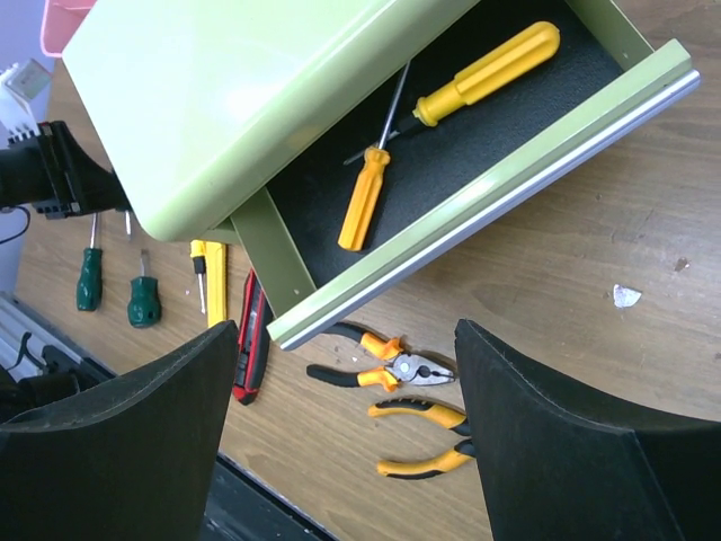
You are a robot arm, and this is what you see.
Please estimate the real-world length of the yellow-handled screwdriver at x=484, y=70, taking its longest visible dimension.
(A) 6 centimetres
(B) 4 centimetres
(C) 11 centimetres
(C) 11 centimetres
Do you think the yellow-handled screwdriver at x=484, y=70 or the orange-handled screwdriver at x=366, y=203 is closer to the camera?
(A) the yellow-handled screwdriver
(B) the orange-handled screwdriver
(A) the yellow-handled screwdriver
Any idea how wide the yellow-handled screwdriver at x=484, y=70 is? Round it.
2 centimetres.
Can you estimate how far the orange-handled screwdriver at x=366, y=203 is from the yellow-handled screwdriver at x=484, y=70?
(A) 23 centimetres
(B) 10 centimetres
(B) 10 centimetres
